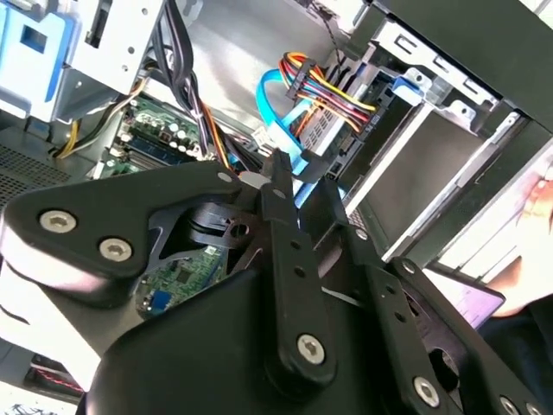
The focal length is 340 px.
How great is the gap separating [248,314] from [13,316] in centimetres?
4.8

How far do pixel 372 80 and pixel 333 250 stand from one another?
12.6 centimetres

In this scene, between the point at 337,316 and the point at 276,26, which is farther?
the point at 276,26

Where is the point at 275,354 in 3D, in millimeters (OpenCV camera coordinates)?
(0, 27, 62)

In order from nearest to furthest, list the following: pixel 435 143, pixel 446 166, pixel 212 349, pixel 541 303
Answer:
1. pixel 212 349
2. pixel 446 166
3. pixel 435 143
4. pixel 541 303

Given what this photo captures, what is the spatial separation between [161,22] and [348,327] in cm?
21.3

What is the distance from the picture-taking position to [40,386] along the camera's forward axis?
0.305 m

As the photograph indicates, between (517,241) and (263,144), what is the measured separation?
1.199ft

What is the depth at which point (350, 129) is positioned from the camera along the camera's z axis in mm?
219

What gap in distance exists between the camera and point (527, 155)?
0.199 metres

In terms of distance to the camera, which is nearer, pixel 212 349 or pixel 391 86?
pixel 212 349

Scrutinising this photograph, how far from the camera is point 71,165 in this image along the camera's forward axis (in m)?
0.346

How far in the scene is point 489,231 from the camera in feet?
1.439

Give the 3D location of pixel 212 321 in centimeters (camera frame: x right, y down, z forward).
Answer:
(-1.2, 2.3, 6.8)

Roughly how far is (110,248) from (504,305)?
0.600m

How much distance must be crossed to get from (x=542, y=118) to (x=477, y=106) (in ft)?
0.110

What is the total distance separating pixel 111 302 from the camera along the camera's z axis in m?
0.067

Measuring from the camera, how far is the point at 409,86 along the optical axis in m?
0.194

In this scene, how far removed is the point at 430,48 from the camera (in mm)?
174

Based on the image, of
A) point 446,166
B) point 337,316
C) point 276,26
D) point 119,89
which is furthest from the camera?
point 276,26

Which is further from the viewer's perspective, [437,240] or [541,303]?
[541,303]

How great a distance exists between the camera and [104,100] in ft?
0.813

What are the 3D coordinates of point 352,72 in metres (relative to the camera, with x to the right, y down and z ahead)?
(0.055, -0.094, 0.241)
